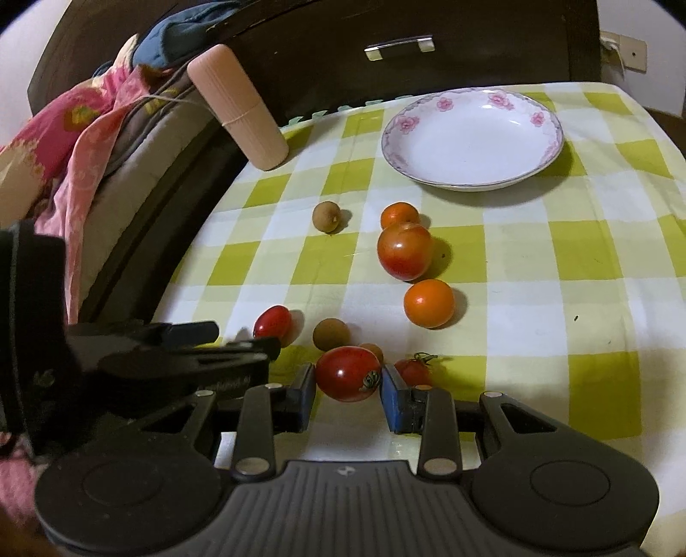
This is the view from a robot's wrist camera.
### depth from camera for the checked cloth at (536, 300)
Give it in inches. Roughly is fine.
Roughly 8 inches.

### How much larger is the depth of the spot at pixel (377, 290) than that of the spot at pixel (516, 496)? Give it in inches. Roughly is fine.
Roughly 8 inches.

### How far back from the lens is the spot at pixel (573, 258)? Give it in inches. Roughly is fine.
Roughly 8 inches.

### The spot at pixel (339, 118) closer than the spot at pixel (272, 490)?
No.

### What's the distance from my viewpoint to the spot at pixel (472, 416)? Give it in inches. Roughly is fine.
Roughly 3 inches.

